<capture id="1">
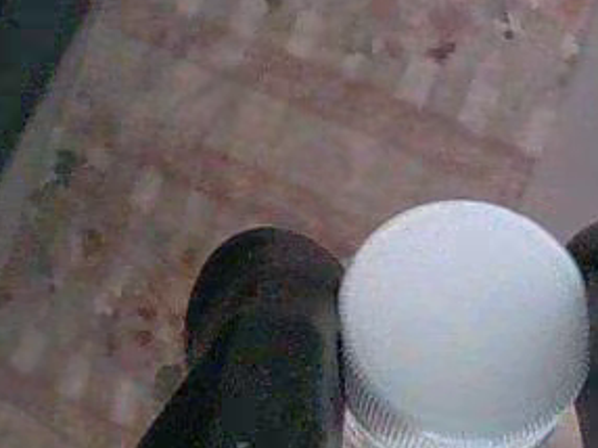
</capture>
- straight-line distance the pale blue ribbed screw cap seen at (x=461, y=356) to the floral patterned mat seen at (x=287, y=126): 0.637 m
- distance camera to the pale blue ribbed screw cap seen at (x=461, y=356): 0.086 m
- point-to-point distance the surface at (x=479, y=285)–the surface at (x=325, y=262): 0.017 m
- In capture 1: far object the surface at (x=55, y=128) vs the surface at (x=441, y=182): the surface at (x=55, y=128)
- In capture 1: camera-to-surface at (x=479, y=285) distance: 0.090 m
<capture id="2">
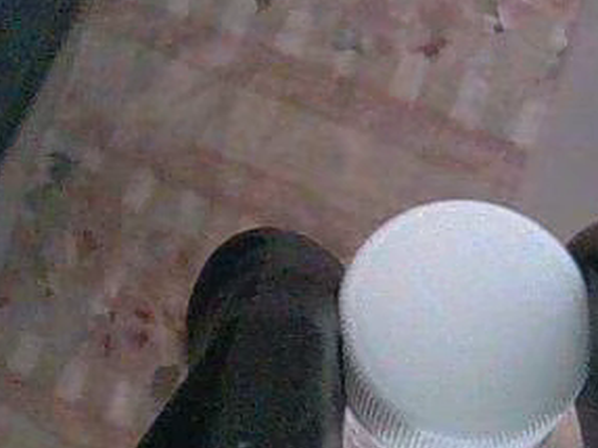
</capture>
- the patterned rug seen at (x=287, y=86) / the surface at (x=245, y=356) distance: 0.657 m
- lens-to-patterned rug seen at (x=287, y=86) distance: 0.716 m
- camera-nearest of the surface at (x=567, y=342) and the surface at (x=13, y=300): the surface at (x=567, y=342)
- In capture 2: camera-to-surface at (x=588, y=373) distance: 0.085 m
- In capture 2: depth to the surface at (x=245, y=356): 0.071 m
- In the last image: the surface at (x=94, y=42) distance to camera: 0.776 m
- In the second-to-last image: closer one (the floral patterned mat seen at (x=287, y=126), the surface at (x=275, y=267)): the surface at (x=275, y=267)
